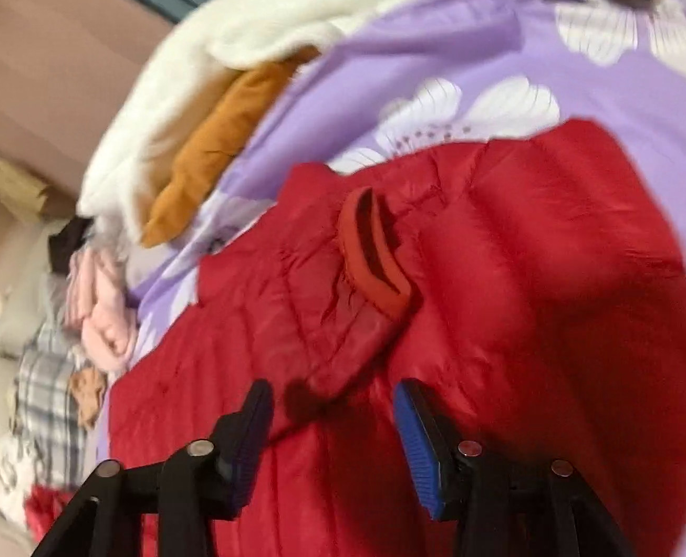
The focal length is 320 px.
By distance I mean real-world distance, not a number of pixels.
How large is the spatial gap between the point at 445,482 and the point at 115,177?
1.548 ft

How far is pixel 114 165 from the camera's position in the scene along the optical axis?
33.3cm

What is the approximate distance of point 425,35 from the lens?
0.205m

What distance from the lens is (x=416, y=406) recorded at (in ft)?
0.298

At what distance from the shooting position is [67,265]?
3.064 ft

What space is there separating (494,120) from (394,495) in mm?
197

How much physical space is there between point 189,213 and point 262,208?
3.96 inches

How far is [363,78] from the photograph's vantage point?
23.7 centimetres

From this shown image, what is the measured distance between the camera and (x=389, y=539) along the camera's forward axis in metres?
0.083

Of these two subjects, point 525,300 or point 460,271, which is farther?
point 460,271

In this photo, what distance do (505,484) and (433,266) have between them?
9.0 cm

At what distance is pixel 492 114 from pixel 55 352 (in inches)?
45.35

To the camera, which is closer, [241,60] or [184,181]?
[241,60]

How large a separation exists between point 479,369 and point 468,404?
12mm

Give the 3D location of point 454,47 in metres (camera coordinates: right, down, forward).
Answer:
(0.092, -0.192, 0.208)

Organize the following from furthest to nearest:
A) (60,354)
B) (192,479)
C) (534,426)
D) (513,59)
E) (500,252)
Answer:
(60,354) → (513,59) → (500,252) → (534,426) → (192,479)

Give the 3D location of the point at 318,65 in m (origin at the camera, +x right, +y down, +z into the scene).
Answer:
(-0.020, -0.187, 0.240)

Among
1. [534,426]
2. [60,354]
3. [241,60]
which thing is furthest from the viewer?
[60,354]

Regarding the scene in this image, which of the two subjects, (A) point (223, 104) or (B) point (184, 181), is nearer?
(A) point (223, 104)

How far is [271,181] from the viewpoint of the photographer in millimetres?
312

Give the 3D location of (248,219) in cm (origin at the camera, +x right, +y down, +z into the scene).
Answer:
(-10.5, -6.8, 35.3)

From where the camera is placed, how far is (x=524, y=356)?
0.090 m

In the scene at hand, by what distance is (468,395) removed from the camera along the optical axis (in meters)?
0.096
